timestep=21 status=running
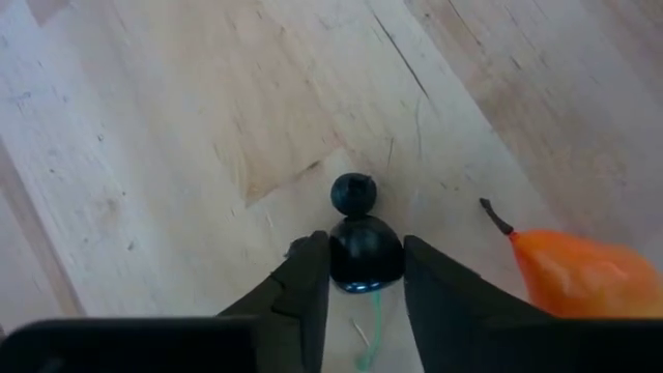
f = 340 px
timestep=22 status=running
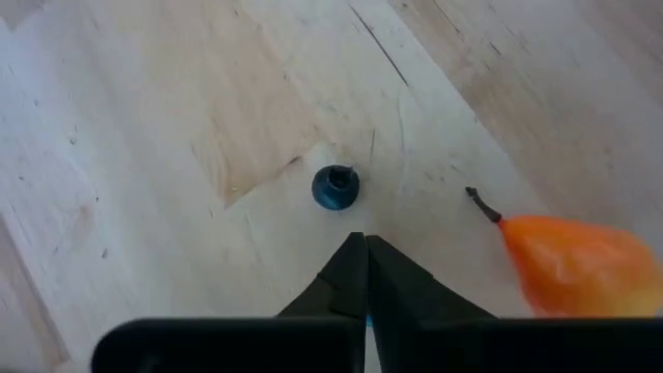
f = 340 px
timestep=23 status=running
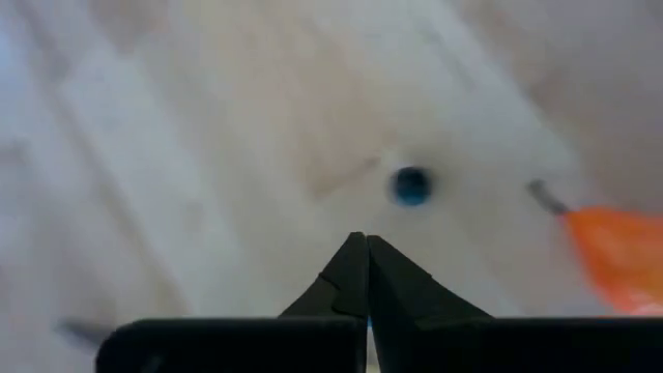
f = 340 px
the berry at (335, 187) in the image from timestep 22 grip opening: 0.6 inches
